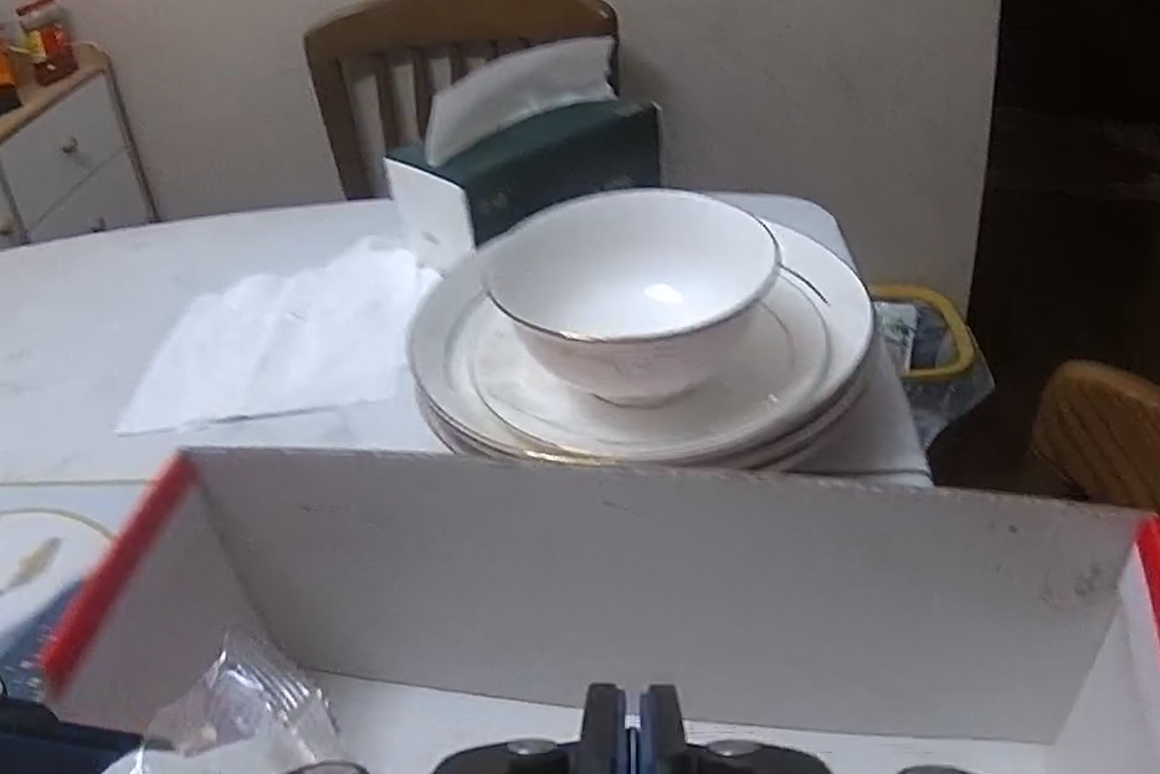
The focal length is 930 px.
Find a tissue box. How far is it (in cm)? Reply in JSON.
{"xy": [568, 152], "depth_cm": 49.1}
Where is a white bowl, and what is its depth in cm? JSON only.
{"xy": [630, 291], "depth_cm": 38.0}
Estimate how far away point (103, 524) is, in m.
0.391
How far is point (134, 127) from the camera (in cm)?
120.7
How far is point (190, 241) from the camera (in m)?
0.612
